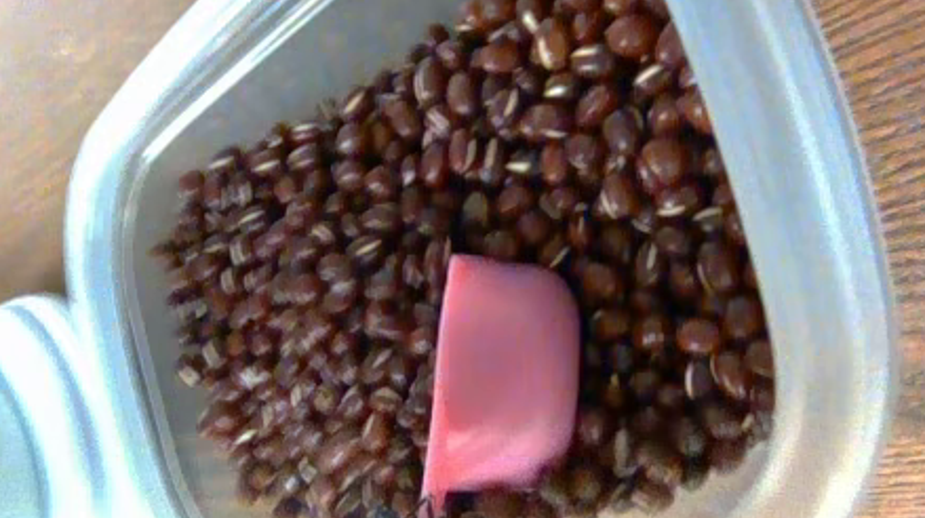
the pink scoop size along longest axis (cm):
3.5
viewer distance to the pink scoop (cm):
10.5
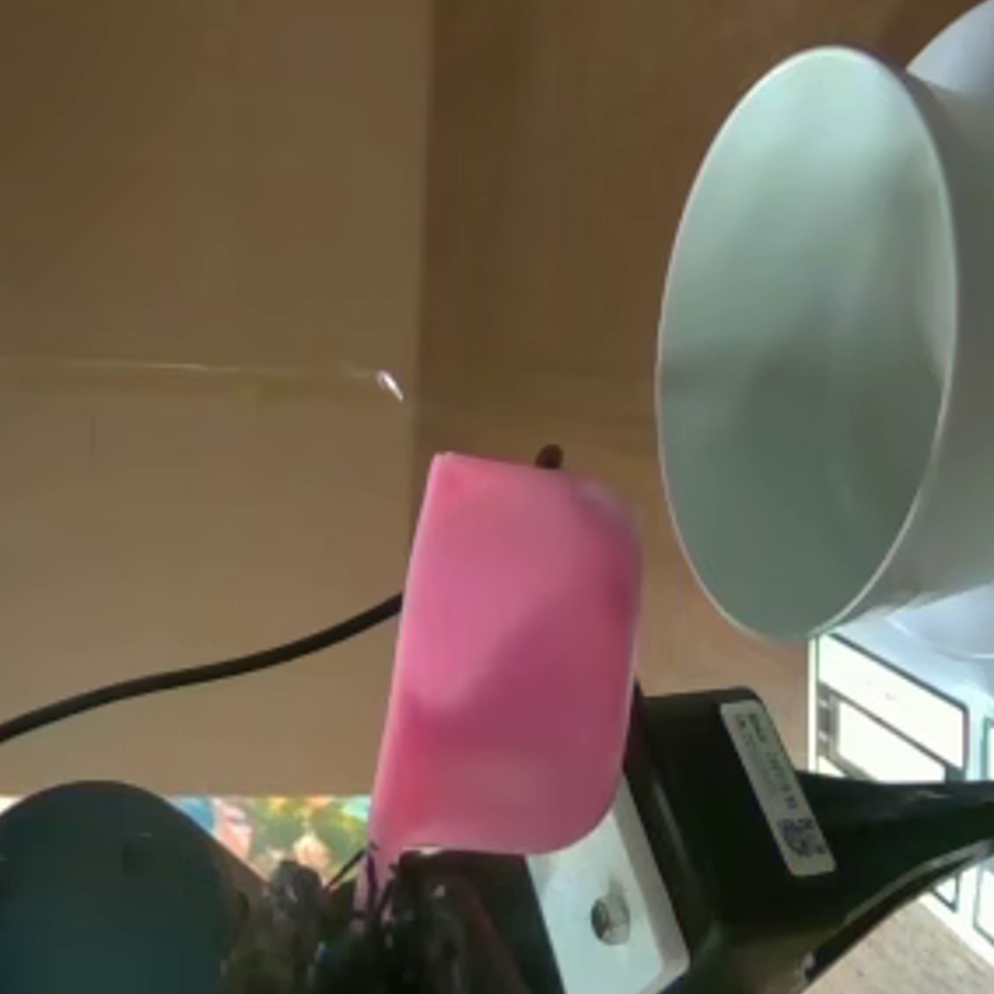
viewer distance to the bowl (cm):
26.5
